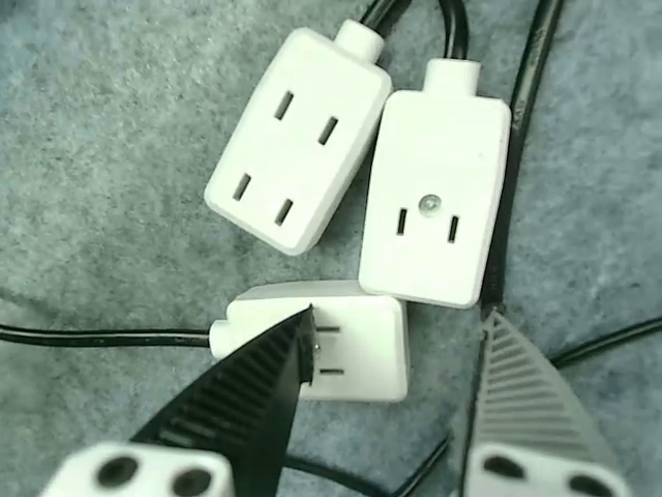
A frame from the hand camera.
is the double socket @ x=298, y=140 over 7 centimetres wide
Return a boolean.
False
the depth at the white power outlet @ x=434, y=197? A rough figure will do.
About 11 centimetres.
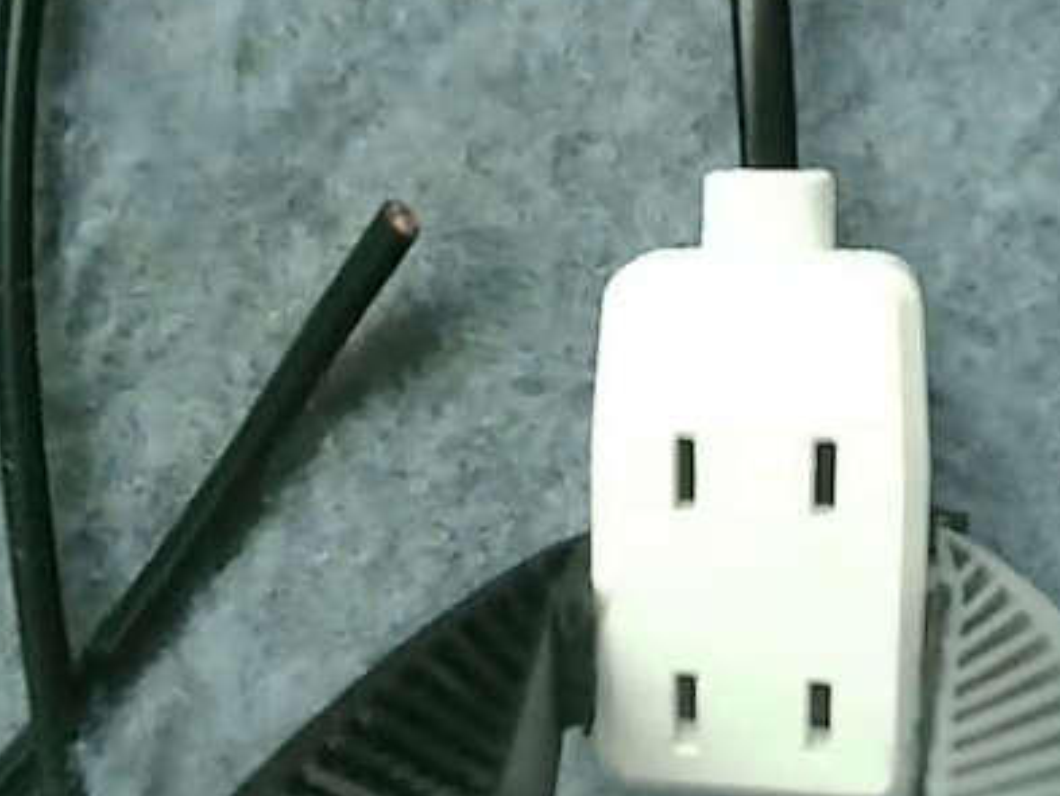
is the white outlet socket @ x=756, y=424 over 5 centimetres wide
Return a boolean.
False
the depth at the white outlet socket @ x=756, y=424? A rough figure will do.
About 10 centimetres.
